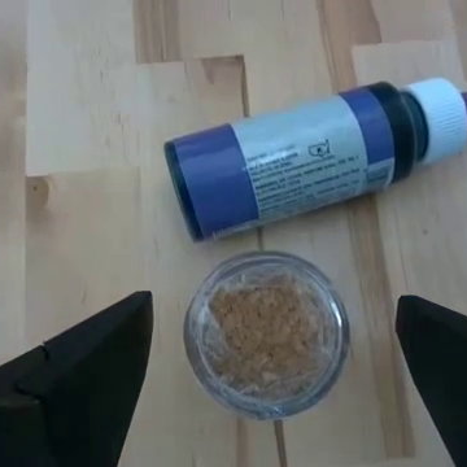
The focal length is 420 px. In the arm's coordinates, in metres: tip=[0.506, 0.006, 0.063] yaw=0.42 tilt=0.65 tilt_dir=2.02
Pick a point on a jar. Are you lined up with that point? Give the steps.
Jar: pixel (266, 334)
Where the gripper would land if it went straight down: (277, 311)
Offset right in the picture: about -0.004 m
Offset up in the picture: about -0.007 m
Picture right, in the arm's axes = (cos(yaw), sin(yaw)) = (cos(0.42), sin(0.42)) = (0.913, 0.408)
Picture up, in the arm's axes = (-sin(yaw), cos(yaw)) = (-0.408, 0.913)
Move = offset right * picture right + offset up * picture up = -0.004 * (0.913, 0.408) + (-0.007) * (-0.408, 0.913) = (-0.001, -0.008) m
Target = tip + move = (0.506, 0.006) + (-0.001, -0.008) = (0.505, -0.002) m
Length of the move = sqrt((-0.001)^2 + (-0.008)^2) = 0.008 m
Lined up (within 0.02 m)? 0.008 < 0.02, so yes
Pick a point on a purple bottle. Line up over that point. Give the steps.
Purple bottle: pixel (319, 143)
Where the gripper would land if it went straight down: (277, 311)
Offset right in the picture: about 0.014 m
Offset up in the picture: about 0.051 m
Picture right, in the arm's axes = (cos(yaw), sin(yaw)) = (cos(0.42), sin(0.42)) = (0.913, 0.408)
Picture up, in the arm's axes = (-sin(yaw), cos(yaw)) = (-0.408, 0.913)
Move = offset right * picture right + offset up * picture up = 0.014 * (0.913, 0.408) + 0.051 * (-0.408, 0.913) = (-0.008, 0.052) m
Target = tip + move = (0.506, 0.006) + (-0.008, 0.052) = (0.498, 0.058) m
Length of the move = sqrt((-0.008)^2 + 0.052^2) = 0.053 m
Lined up before moving (within 0.02 m)? 0.053 >= 0.02, so no
